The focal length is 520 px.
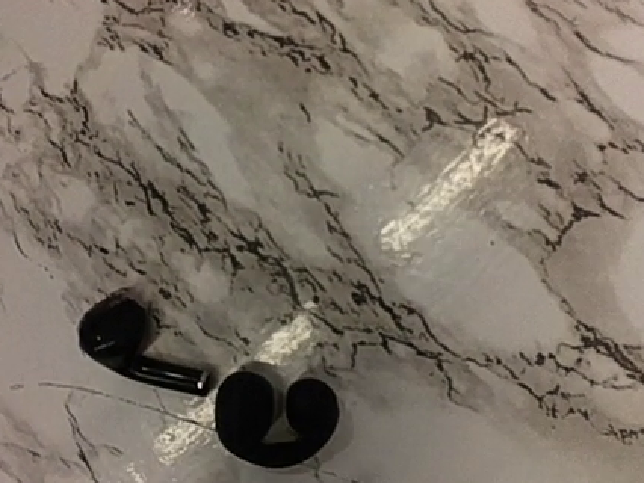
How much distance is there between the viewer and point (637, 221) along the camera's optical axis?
112mm

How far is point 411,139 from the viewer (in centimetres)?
11.7

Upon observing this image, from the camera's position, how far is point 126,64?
0.12 m

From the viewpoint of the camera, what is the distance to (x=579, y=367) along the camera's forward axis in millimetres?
110

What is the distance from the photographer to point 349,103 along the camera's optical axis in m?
0.12

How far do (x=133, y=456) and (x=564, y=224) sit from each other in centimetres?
11.8

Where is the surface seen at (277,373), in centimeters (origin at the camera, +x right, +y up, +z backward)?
(-1.0, -3.0, -11.5)

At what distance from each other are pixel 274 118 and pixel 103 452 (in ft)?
0.30

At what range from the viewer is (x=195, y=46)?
0.12m

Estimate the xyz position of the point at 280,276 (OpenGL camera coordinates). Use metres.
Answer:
(-0.009, -0.008, -0.116)

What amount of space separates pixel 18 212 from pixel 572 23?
0.502 ft

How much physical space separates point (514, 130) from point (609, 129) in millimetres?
26

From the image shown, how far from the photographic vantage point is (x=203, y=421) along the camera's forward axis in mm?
115

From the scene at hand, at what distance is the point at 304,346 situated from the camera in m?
0.12

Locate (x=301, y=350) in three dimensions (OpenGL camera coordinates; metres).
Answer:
(-0.004, -0.024, -0.115)

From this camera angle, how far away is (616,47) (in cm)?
11.5

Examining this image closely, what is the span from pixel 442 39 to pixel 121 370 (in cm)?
10.9
